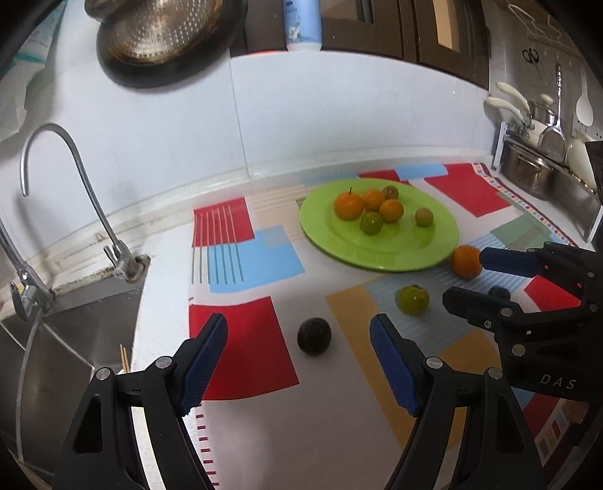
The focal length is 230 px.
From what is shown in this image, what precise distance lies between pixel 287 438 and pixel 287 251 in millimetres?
202

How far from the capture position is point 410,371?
0.07 metres

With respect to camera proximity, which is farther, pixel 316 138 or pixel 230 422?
pixel 316 138

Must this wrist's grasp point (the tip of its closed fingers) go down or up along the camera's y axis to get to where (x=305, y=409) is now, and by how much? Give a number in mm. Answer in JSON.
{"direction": "down", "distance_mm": 77}

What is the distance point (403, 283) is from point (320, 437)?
0.17m

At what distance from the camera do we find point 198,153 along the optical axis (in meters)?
0.31

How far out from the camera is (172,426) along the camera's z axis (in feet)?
0.14

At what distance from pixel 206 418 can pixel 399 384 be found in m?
0.14

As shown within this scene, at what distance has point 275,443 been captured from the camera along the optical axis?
0.402 ft

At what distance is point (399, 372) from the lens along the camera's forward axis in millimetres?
74

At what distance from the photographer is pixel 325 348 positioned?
0.555 feet

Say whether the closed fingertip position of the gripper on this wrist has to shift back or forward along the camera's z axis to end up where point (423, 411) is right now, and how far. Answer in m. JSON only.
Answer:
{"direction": "back", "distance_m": 0.079}

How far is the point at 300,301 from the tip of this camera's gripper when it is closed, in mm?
90

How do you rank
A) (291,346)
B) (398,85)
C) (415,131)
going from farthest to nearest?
(415,131) → (398,85) → (291,346)

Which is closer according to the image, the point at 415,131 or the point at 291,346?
the point at 291,346

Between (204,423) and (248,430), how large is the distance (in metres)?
0.04

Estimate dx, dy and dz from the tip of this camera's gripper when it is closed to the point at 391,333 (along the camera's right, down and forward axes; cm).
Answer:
(4.0, -0.1, -4.1)

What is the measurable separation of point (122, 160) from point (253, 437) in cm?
39.6

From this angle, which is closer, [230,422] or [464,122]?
[230,422]

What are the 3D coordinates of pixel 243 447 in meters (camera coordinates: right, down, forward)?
(-0.039, 0.134, 0.117)

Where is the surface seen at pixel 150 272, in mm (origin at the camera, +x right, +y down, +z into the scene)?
(-205, 23, 272)

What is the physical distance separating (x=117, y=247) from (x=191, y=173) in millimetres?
163

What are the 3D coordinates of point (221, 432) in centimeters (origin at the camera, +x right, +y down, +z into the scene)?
(-5.6, 12.8, 12.5)

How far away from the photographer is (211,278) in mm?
240

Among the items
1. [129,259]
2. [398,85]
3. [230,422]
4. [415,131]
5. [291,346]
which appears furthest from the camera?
[415,131]

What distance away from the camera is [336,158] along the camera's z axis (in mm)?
384

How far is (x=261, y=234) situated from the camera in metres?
0.31
